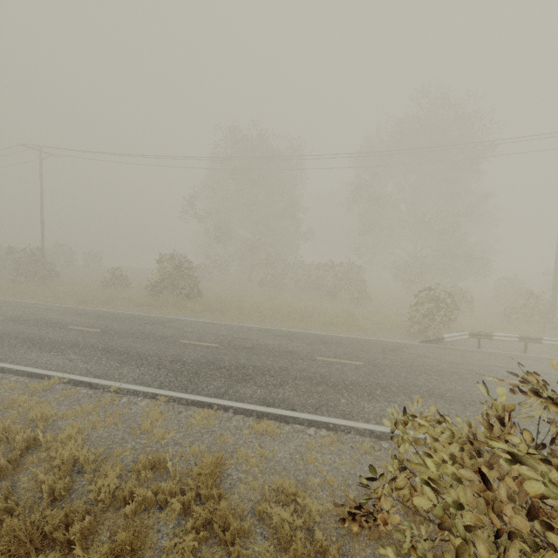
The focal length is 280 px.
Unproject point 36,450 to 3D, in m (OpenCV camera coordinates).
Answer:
(-5.19, 3.67, 5.97)

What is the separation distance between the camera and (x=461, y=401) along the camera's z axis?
8188 millimetres

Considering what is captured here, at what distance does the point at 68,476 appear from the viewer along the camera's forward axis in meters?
5.07

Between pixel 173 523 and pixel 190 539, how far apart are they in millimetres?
763

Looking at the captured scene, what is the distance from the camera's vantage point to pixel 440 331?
15891 mm

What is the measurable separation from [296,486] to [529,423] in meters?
6.53

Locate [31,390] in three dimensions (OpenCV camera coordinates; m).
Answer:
(-7.21, 3.24, 8.14)

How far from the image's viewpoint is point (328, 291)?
890 inches

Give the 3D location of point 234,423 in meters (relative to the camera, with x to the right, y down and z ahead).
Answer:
(-1.15, 3.68, 7.12)

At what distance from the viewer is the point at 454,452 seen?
116 inches

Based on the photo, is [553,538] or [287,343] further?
[287,343]

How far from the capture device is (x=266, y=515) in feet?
15.6

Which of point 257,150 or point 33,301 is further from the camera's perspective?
point 257,150

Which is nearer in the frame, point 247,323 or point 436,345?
point 436,345

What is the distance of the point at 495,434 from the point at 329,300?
19.7 meters

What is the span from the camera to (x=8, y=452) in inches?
231

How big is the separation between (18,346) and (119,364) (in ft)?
15.3

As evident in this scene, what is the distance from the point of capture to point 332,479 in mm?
5367

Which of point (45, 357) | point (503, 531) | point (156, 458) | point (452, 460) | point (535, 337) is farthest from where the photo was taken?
point (535, 337)

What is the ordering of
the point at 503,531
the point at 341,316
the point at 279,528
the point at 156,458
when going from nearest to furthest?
the point at 503,531
the point at 279,528
the point at 156,458
the point at 341,316

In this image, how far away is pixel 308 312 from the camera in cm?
1761

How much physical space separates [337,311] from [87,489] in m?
15.7
